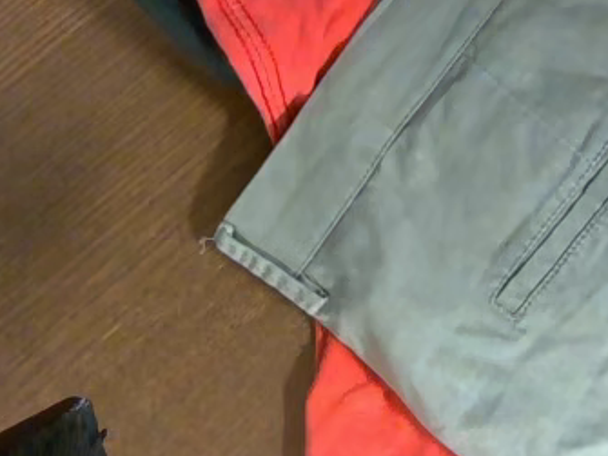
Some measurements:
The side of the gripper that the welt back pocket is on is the right.
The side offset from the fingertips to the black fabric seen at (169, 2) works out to 7.6 centimeters left.
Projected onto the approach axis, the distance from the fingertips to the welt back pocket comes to 14.4 centimeters.
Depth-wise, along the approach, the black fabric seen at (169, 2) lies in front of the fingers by 15.3 centimeters.
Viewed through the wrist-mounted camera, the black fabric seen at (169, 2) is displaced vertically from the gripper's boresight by 5.3 centimeters up.
